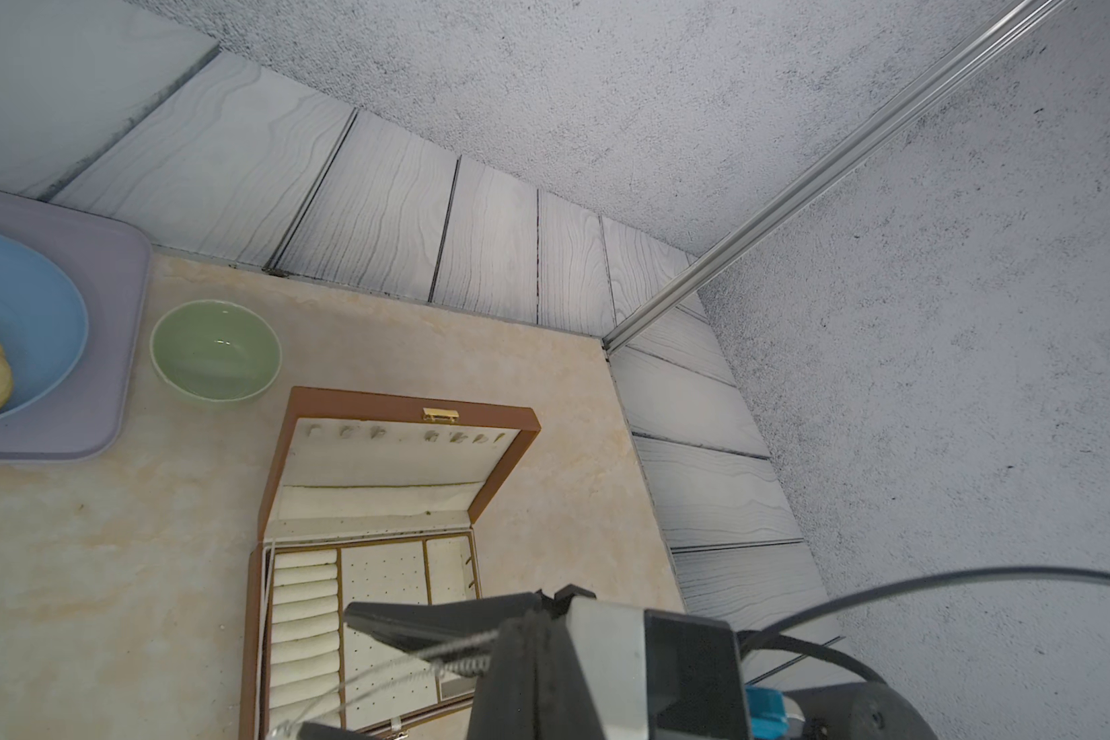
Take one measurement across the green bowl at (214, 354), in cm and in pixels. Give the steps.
True span ≈ 10.2 cm
Opposite edges: (215, 300), (215, 401)
Apparent span = 401 - 300 = 101 px
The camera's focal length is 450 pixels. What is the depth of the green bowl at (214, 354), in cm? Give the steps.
Depth = focal length × true span / apparent span = 450 × 10.2 / 101 = 45.4 cm
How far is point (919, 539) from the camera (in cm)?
59.6
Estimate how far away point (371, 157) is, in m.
0.55
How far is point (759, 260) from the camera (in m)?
0.79
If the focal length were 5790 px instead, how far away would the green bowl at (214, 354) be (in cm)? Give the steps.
Depth = focal length × true span / apparent span = 5790 × 10.2 / 101 = 584.7 cm
